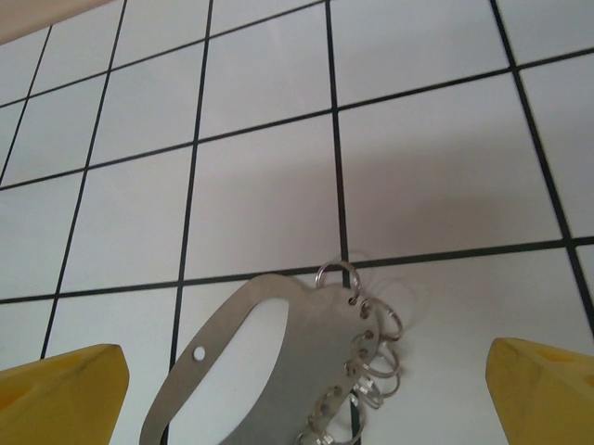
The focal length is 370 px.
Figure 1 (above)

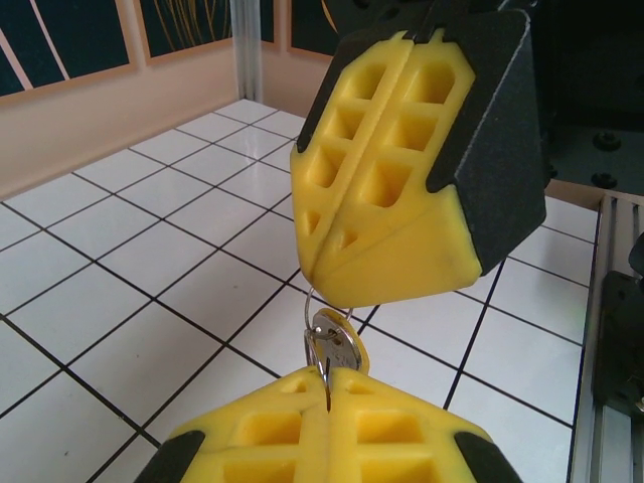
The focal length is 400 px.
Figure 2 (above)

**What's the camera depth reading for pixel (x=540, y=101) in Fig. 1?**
approx. 7 inches

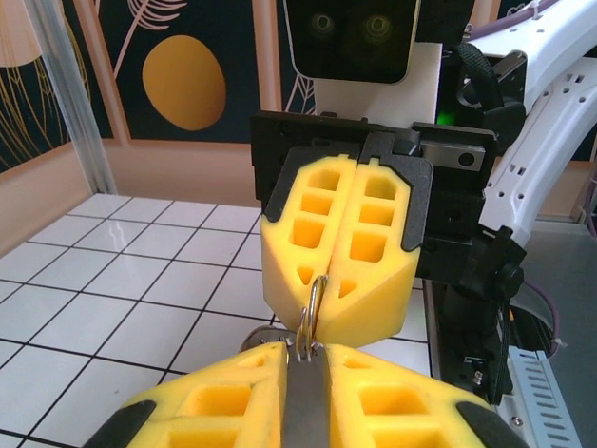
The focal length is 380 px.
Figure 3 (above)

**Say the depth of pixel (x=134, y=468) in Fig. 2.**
approx. 12 inches

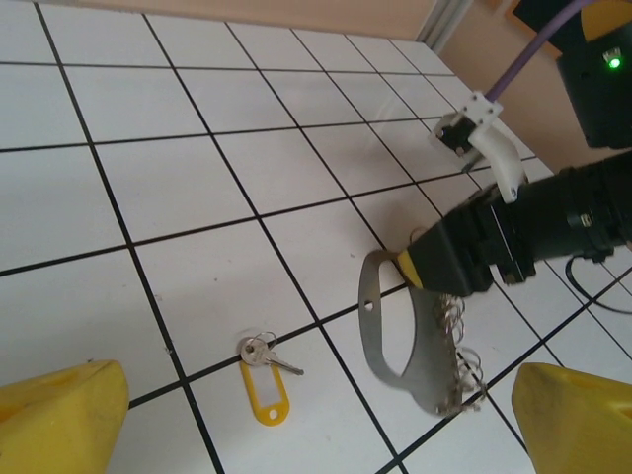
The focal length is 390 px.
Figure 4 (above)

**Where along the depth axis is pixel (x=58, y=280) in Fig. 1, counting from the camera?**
approx. 10 inches

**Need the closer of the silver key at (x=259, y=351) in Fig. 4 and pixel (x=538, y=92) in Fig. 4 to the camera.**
the silver key at (x=259, y=351) in Fig. 4

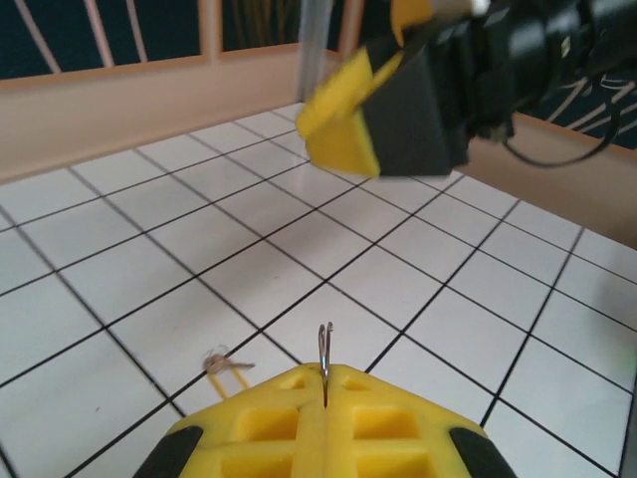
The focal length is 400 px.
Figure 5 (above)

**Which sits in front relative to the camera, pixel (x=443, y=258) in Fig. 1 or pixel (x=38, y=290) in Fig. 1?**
pixel (x=443, y=258) in Fig. 1

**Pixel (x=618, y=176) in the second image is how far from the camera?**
approx. 4 inches

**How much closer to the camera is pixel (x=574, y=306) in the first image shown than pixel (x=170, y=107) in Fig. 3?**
24 inches

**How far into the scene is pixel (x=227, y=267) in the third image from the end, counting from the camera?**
approx. 24 inches

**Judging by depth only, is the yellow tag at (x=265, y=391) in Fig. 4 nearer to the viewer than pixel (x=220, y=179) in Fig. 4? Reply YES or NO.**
YES

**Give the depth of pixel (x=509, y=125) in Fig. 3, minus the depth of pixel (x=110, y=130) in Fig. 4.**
-3 inches

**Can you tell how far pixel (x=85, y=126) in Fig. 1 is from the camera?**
approx. 12 inches

